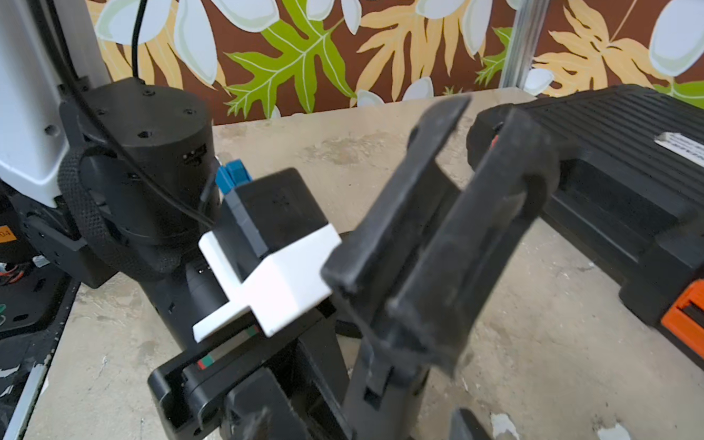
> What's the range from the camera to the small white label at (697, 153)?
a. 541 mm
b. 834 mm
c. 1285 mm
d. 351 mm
d.
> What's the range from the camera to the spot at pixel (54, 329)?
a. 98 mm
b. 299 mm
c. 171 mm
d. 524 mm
b.
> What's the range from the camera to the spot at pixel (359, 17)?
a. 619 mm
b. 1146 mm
a.
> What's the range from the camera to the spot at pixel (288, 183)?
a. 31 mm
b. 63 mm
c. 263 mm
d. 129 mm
d.
